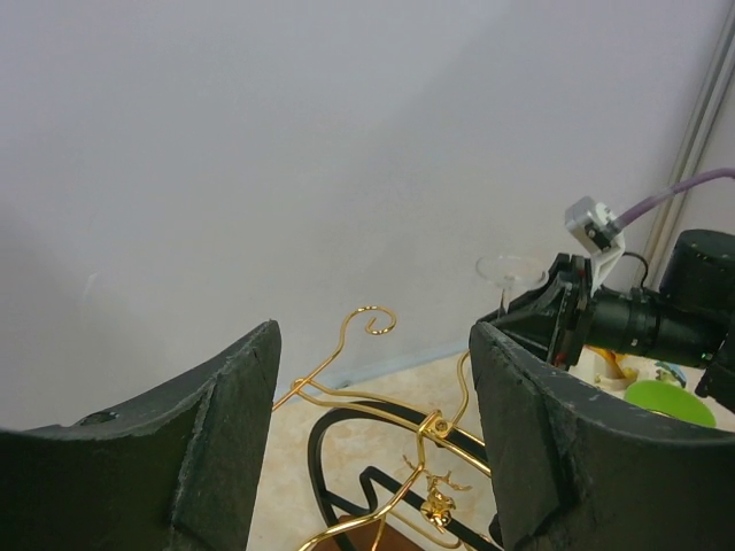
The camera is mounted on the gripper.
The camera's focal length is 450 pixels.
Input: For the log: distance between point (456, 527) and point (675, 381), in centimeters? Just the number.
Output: 52.5
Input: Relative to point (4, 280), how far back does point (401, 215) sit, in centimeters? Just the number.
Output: 15.1
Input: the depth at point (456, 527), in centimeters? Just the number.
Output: 32.8
